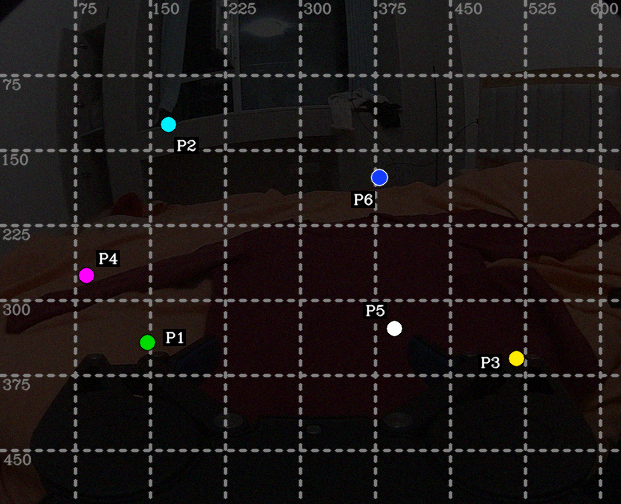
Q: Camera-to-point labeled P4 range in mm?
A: 420
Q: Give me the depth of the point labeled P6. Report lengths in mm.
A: 1924
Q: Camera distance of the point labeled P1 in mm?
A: 250
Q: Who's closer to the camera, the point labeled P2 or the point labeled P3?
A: point labeled P3
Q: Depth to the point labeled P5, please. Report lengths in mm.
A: 260
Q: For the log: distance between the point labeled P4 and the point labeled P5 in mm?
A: 527
